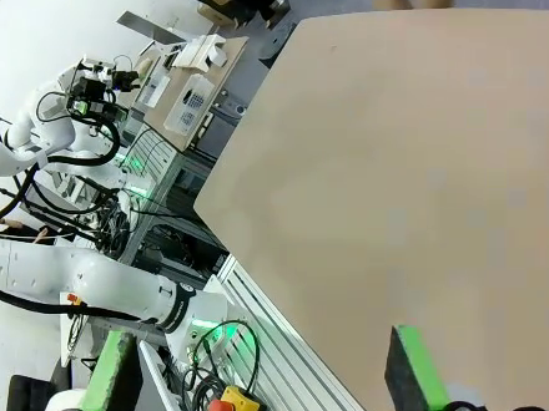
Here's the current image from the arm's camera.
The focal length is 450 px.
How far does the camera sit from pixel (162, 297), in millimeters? approx. 1001mm
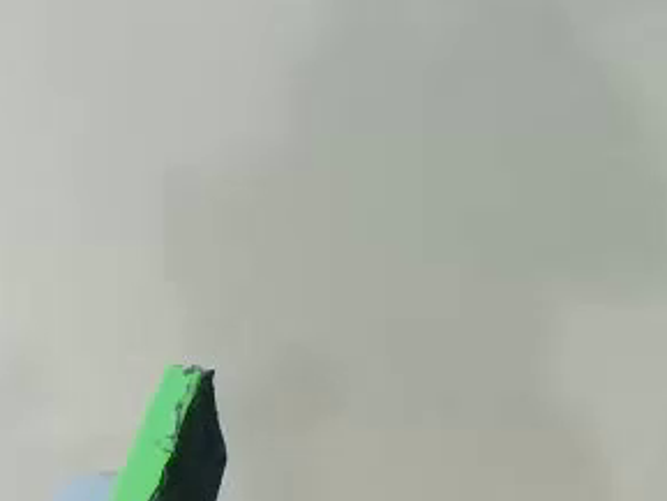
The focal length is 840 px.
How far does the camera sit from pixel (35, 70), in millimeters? approx. 289mm
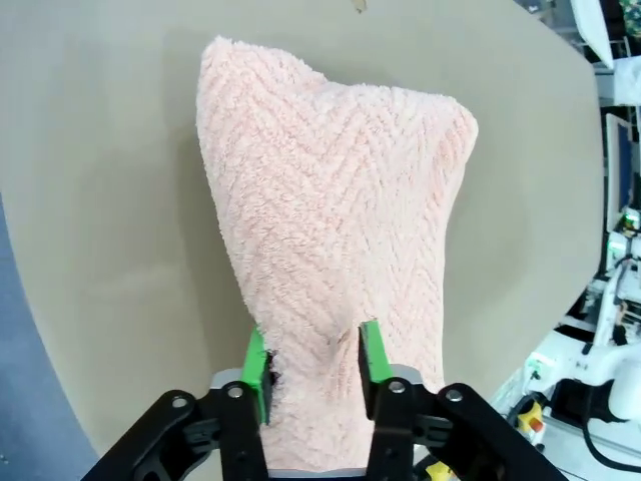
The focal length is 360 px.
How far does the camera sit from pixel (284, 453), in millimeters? approx. 167mm
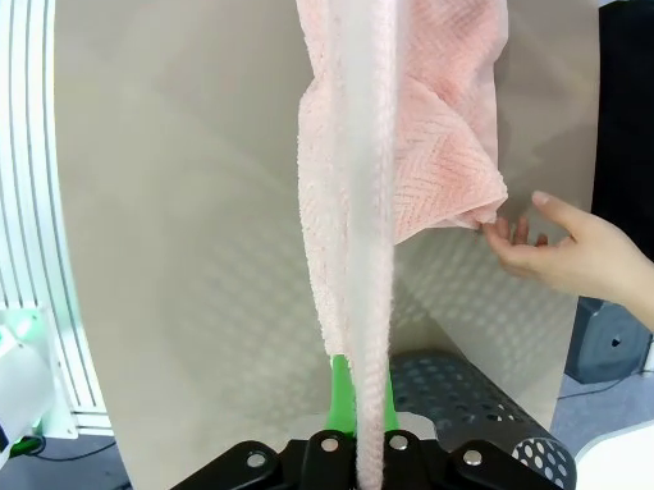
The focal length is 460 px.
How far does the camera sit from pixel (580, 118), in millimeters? approx. 459mm
